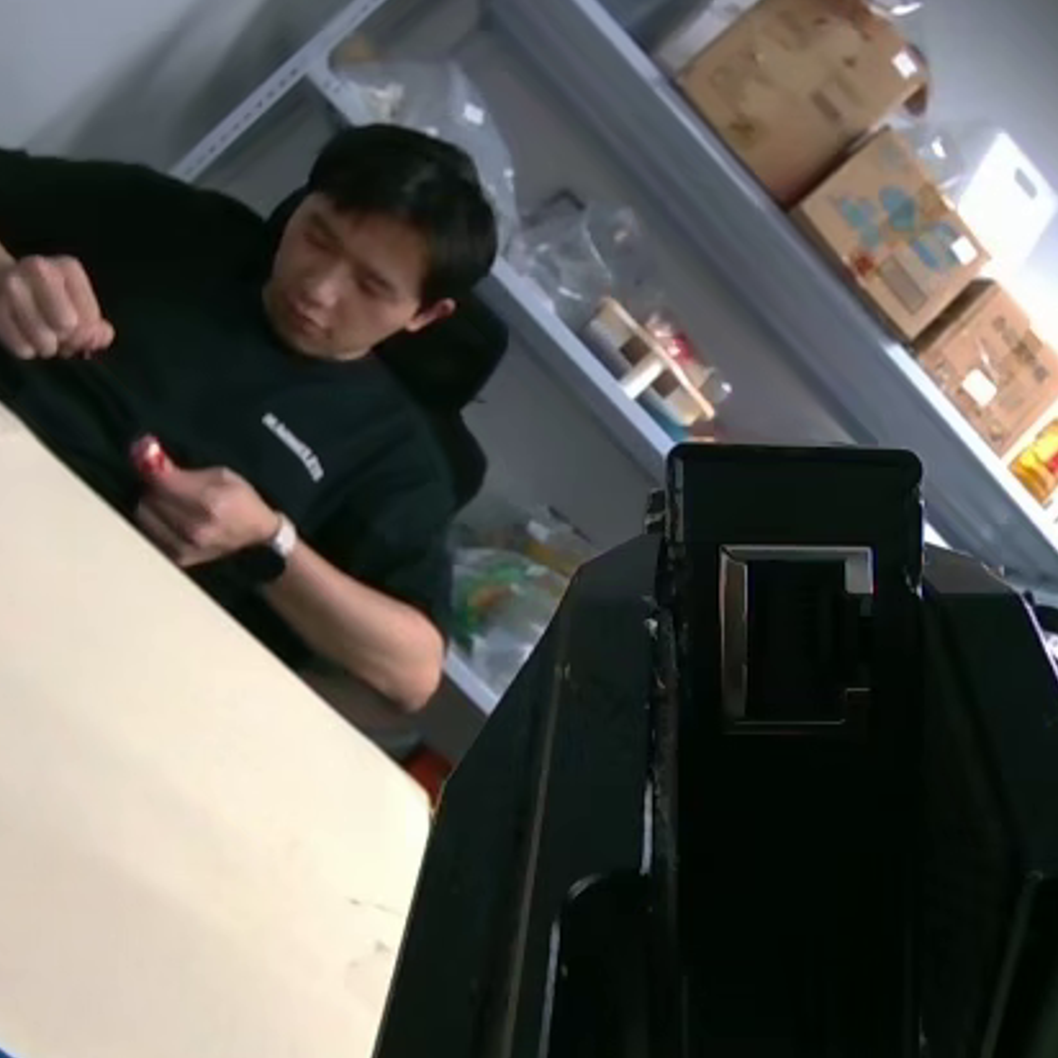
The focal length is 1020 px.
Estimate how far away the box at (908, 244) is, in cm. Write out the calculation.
Real size ≈ 26.6 cm
Edge pixels: (841, 171), (955, 296)
Size in the image = √((955 − 841)² + (296 − 171)²) = 169 px
Distance = focal length × real size ÷ size in the image = 1020 × 26.6 ÷ 169 = 160.5 cm
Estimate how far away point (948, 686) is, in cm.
7.4
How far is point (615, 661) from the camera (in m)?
0.074
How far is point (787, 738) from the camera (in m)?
0.081
